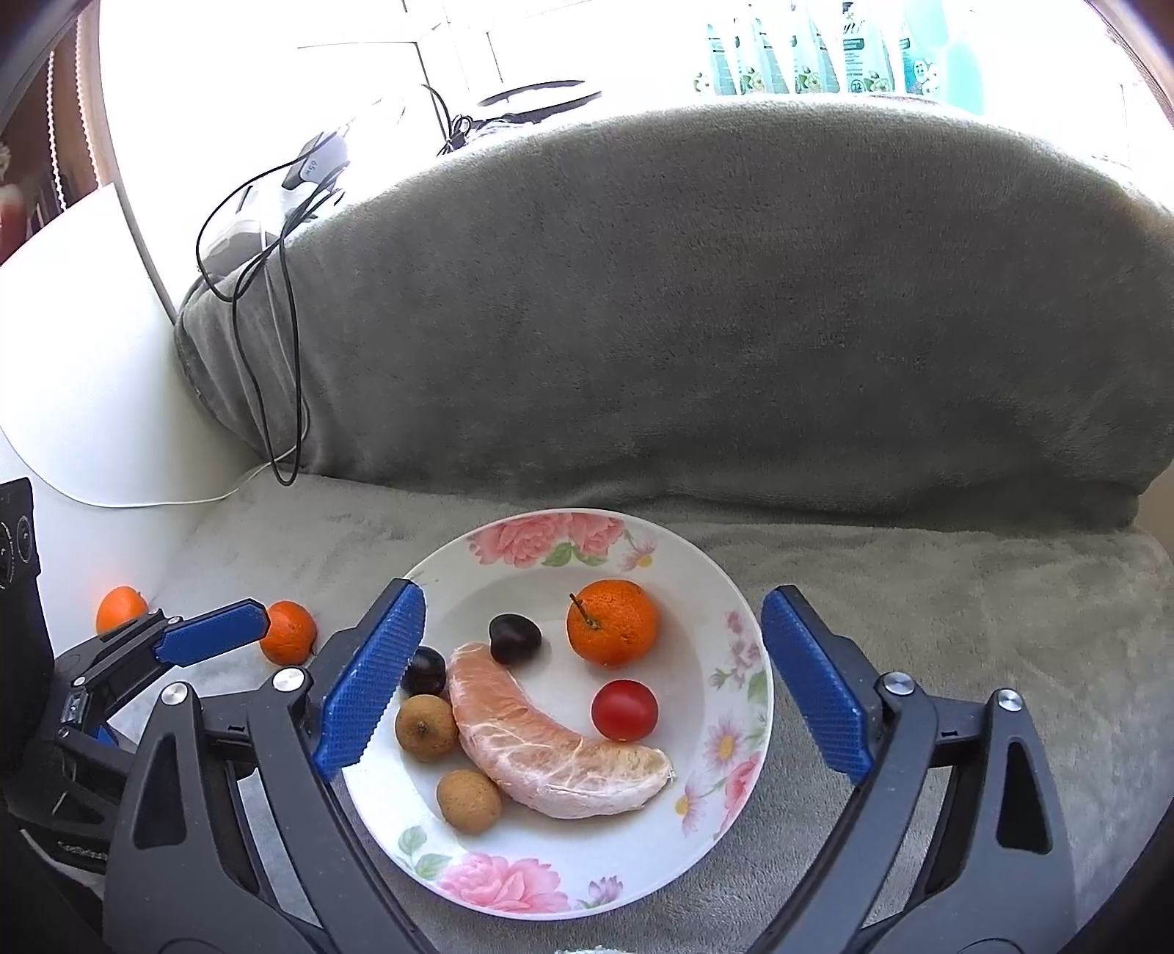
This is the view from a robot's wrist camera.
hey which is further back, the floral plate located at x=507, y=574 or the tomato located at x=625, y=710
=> I'd go with the floral plate.
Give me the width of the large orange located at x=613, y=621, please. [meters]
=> My estimate is 0.036 m.
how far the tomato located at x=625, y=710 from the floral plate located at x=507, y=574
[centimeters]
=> I get 9.1 cm.
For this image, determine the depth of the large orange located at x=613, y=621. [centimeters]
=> 16.3 cm, roughly.
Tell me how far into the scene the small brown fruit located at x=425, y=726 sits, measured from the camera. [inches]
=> 5.7 in or so.
